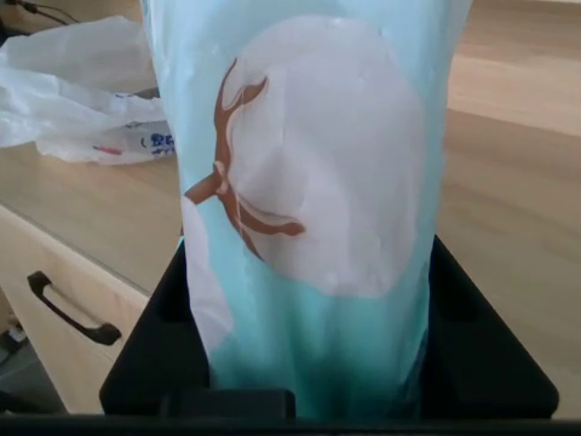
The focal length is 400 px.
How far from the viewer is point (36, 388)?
1.203 meters

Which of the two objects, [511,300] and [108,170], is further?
[108,170]

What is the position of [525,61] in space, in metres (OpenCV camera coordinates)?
(0.309, -0.206, 0.524)

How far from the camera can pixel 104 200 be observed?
1.202 ft

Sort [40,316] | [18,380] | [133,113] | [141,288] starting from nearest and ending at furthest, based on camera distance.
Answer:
[141,288], [133,113], [40,316], [18,380]

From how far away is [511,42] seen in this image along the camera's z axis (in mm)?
523

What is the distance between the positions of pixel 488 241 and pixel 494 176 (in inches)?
5.08

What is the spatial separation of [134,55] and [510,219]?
0.523 meters

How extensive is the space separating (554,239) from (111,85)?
0.540m

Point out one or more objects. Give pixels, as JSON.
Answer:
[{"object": "pack", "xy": [303, 182]}]

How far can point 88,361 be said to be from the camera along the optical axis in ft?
1.418

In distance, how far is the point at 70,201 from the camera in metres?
0.362

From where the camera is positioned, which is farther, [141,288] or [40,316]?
[40,316]

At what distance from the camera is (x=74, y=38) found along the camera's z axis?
464 mm

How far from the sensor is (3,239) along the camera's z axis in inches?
15.32

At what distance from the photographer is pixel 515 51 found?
525mm

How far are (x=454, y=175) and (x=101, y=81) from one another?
455 mm

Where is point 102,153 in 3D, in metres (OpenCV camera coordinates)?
(-0.190, -0.065, 0.389)
